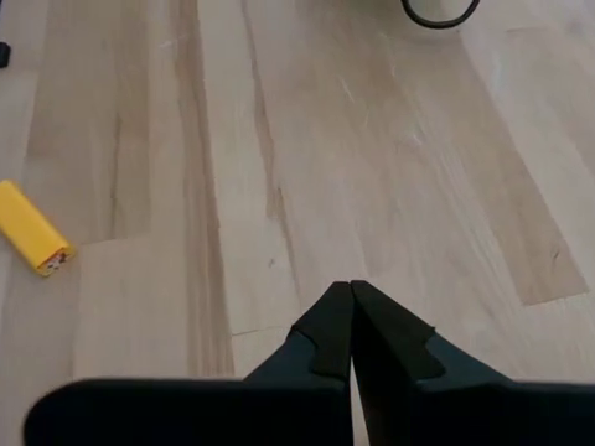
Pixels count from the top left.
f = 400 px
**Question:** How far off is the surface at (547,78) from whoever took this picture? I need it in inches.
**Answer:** ~13.2 inches

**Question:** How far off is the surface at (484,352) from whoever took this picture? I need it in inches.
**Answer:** ~9.3 inches

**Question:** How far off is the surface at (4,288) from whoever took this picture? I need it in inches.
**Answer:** ~10.3 inches

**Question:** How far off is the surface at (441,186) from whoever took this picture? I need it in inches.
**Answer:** ~11.4 inches

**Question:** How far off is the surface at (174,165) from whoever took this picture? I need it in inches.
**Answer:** ~11.9 inches

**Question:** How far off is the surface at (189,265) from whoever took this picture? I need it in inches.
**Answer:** ~10.5 inches

